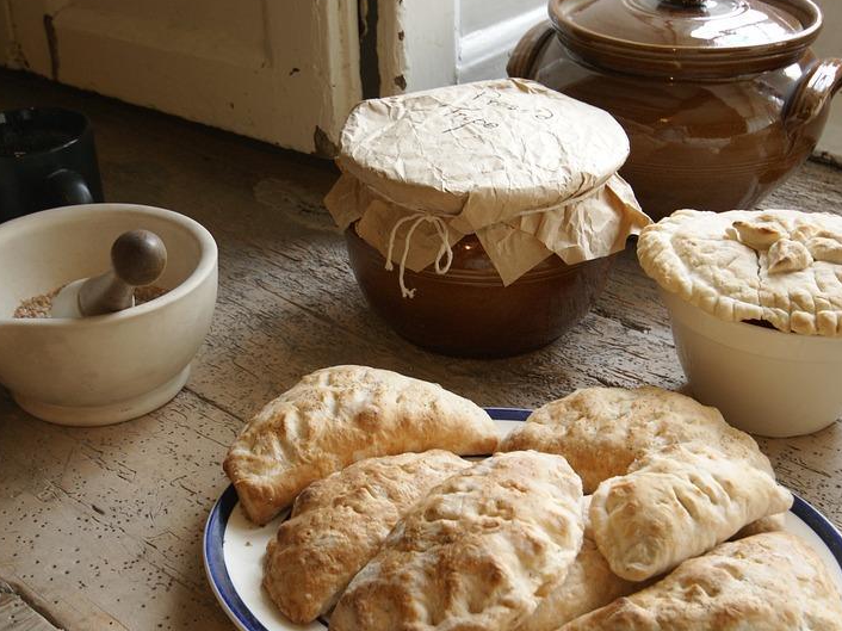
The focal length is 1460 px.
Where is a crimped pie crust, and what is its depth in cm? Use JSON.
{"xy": [797, 268], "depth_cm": 87.1}
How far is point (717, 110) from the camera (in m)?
1.036
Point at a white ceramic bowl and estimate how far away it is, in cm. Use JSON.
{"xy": [85, 345], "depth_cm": 89.3}
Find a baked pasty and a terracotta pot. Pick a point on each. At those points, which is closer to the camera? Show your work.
Baked pasty: pixel (709, 630), depth ≈ 70.9 cm
Terracotta pot: pixel (477, 301), depth ≈ 96.4 cm
Comparison: 70.9 < 96.4
Closer: baked pasty
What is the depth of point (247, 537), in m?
0.828
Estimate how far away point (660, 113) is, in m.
1.046
